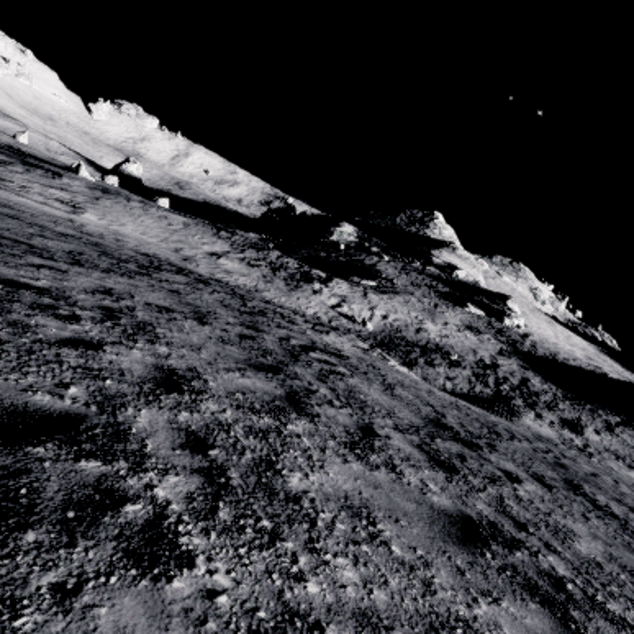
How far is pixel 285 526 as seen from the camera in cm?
354

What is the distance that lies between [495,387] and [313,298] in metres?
10.1

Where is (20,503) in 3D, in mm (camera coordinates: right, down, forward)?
(-1366, 853, 2370)

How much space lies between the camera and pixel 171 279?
50.0ft

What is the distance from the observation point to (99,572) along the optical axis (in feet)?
7.33

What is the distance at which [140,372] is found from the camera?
17.2ft

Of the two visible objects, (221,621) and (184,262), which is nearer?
(221,621)

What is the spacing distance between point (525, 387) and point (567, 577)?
25989 millimetres

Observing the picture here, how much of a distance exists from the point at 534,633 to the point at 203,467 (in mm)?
2359

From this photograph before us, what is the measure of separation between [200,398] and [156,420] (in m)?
1.16

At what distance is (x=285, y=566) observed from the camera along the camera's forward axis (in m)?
3.07

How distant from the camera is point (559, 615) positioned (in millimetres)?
4430

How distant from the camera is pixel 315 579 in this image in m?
3.10

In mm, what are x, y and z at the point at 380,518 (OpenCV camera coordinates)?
(471, 1574, 4546)

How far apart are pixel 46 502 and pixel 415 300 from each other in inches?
1728

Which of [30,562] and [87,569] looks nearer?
[30,562]

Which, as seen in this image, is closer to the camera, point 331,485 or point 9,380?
point 9,380

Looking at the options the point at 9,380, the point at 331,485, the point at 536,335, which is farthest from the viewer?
the point at 536,335

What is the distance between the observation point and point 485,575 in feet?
14.6

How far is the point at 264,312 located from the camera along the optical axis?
1764 cm

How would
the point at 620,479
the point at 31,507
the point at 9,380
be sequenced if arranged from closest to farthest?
1. the point at 31,507
2. the point at 9,380
3. the point at 620,479

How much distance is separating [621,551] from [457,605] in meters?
5.06

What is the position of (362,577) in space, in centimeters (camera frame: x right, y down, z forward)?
(24, 152, 341)
